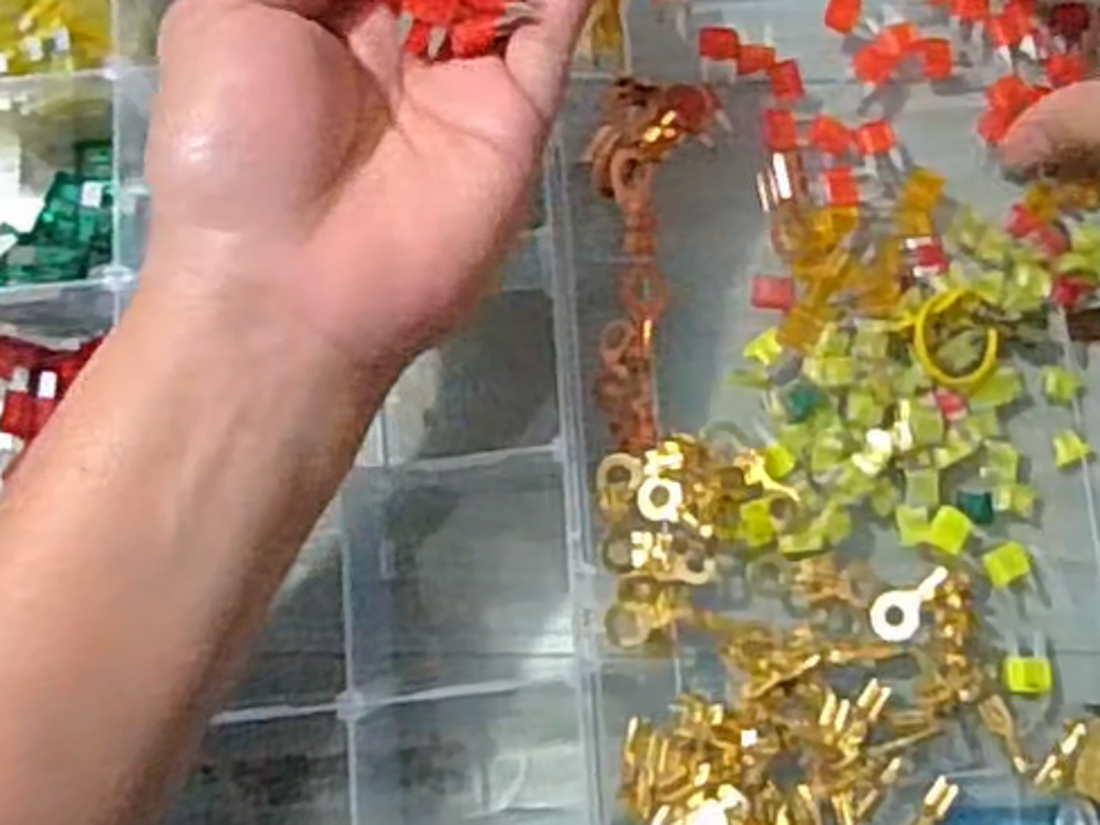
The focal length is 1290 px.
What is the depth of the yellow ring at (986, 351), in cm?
35.5
